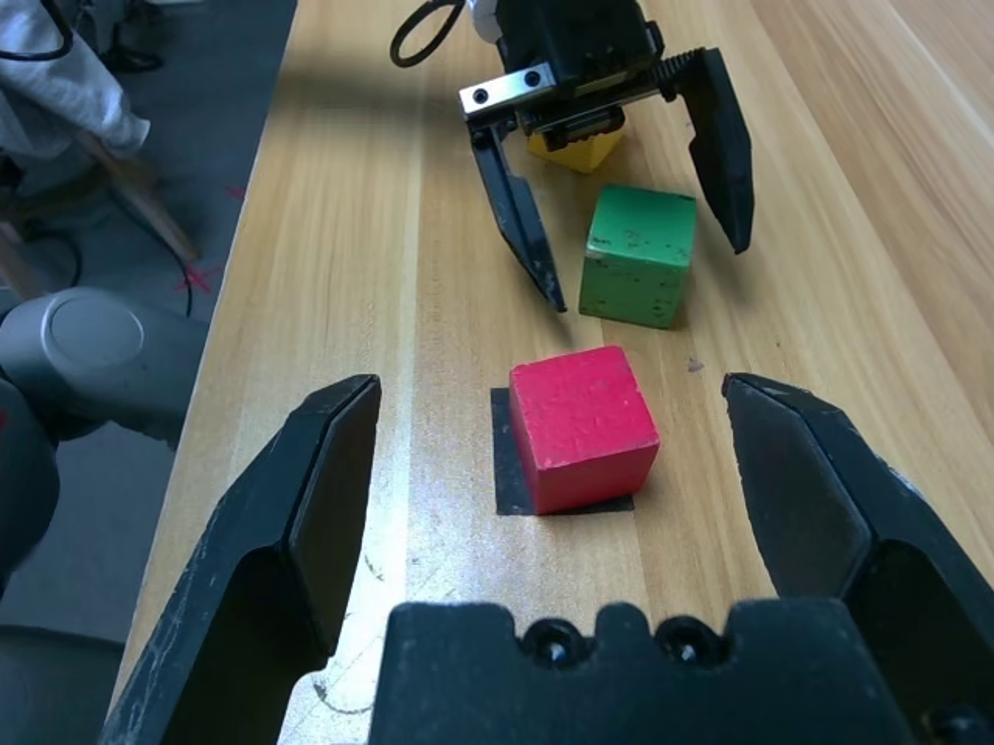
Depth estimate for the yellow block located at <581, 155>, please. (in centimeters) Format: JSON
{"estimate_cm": 32.0}
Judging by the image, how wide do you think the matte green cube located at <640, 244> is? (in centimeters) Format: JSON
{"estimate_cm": 4.0}
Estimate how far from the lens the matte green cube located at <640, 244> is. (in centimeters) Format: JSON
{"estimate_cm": 24.3}
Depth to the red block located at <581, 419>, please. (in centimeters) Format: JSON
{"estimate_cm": 19.8}
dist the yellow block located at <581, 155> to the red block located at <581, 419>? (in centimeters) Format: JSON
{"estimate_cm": 17.9}
